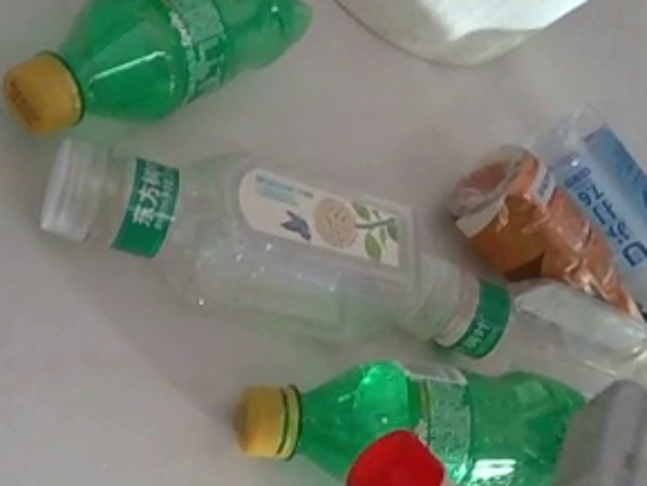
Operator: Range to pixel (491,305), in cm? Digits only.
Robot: 44.3
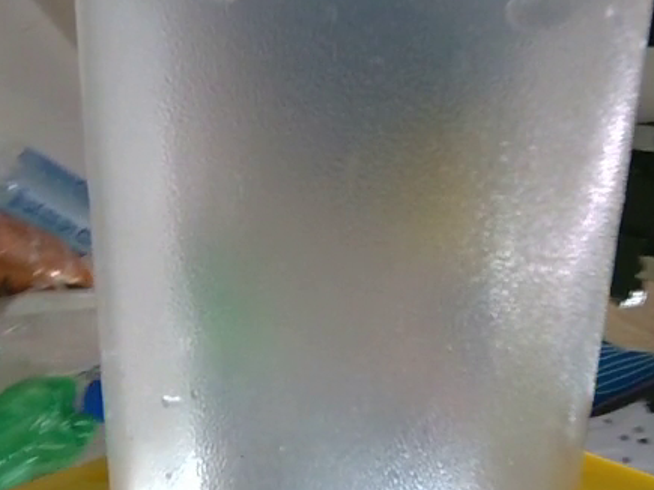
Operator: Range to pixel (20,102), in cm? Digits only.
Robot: 54.9
